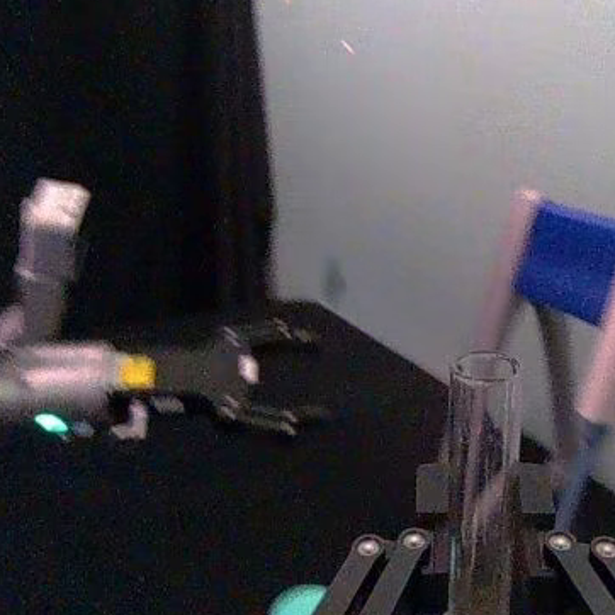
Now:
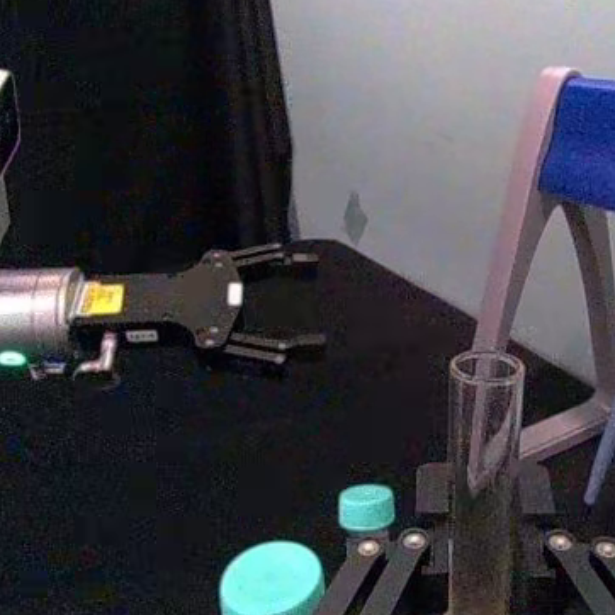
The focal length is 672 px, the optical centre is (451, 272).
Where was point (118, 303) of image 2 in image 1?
[151, 377]
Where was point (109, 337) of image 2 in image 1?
[135, 403]
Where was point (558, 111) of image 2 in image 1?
[530, 229]
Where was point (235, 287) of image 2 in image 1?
[251, 365]
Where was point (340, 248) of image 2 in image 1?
[322, 312]
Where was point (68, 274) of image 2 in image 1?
[102, 348]
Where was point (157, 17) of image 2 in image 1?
[157, 88]
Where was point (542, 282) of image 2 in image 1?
[509, 358]
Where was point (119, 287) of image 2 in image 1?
[151, 363]
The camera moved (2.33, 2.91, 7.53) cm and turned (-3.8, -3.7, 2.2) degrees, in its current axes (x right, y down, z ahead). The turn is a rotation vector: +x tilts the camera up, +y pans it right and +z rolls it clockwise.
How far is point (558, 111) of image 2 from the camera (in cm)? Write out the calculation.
In image 1: (530, 229)
Lens distortion: small
Without the rotation = (530, 229) rotated by (3.8, 3.7, -2.2) degrees = (572, 179)
Disparity in y = 179 - 111 = 68 px
Pixels from centre = 179 - 272 = -93 px
Depth = (focal length * move down - pixels from centre * move ahead) / disparity = (672 * 2.91 - (-93) * 7.53) / 68 = (1955.52 - (-700.29)) / 68 = 2655.81 / 68 = 39.1 cm
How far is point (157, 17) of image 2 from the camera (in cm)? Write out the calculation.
In image 1: (157, 88)
Lens distortion: small
Without the rotation = (157, 88) rotated by (3.8, 3.7, -2.2) degrees = (195, 55)
Disparity in x = 195 - 157 = 38 px
Pixels from centre = 195 - 451 = -256 px
Depth = (focal length * move right - pixels from centre * move ahead) / disparity = (672 * 2.33 - (-256) * 7.53) / 38 = (1565.76 - (-1927.68)) / 38 = 3493.44 / 38 = 91.9 cm
